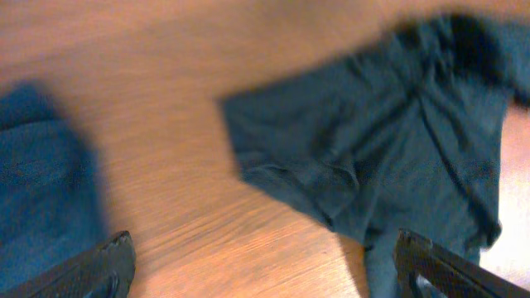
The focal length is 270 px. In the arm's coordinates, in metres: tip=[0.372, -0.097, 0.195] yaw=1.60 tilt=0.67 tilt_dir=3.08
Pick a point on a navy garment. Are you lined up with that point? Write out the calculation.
Navy garment: pixel (52, 227)
Spot straight below the gripper: (250, 218)
Gap right in the image ≈ -0.177 m
Gap up in the image ≈ -0.007 m
Image right, in the arm's axes = (cos(yaw), sin(yaw)) = (cos(1.60), sin(1.60)) = (-0.029, 1.000)
Image up, in the arm's axes = (-sin(yaw), cos(yaw)) = (-1.000, -0.029)
Move = gap right · image right + gap up · image up = -0.177 · (-0.029, 1.000) + (-0.007) · (-1.000, -0.029) = (0.012, -0.177) m
Goal = tip + move = (0.372, -0.097) + (0.012, -0.177) = (0.384, -0.274) m
Length of the move = √(0.012² + (-0.177)²) = 0.177 m
Lined up (within 0.02 m)? 0.177 ≥ 0.02, so no
